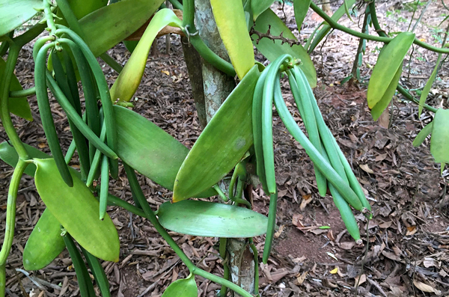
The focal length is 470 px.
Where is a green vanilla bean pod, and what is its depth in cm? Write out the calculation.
Pixel: (342, 157)
Edge pixels: (298, 70), (372, 217)
Apparent span = √((372 - 298)² + (217 - 70)²) = 165 px
Real span ≈ 16.5 cm
Distance = focal length · real span / apparent span = 470 · 16.5 / 165 = 47.0 cm
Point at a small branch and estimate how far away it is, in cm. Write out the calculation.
Pixel: (272, 37)
Edge pixels: (249, 31), (300, 43)
Apparent span = √((300 - 249)² + (43 - 31)²) = 52 px
Real span ≈ 7.4 cm
Distance = focal length · real span / apparent span = 470 · 7.4 / 52 = 66.9 cm
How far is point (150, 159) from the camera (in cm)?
55.5
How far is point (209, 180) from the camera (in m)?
0.512
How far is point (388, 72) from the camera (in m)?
0.721
